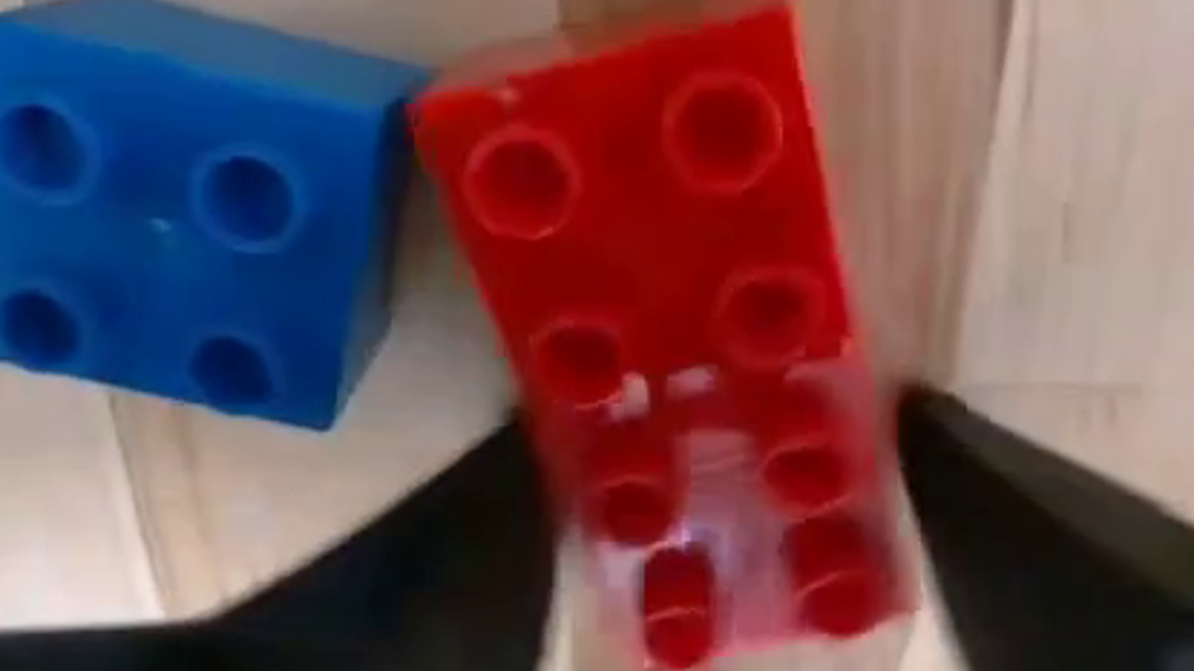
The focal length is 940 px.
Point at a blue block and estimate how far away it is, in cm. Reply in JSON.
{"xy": [185, 205], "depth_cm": 7.8}
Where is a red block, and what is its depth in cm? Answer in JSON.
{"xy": [674, 321], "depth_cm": 8.1}
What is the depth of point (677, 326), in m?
0.081
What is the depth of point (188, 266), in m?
0.081
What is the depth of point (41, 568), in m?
0.120
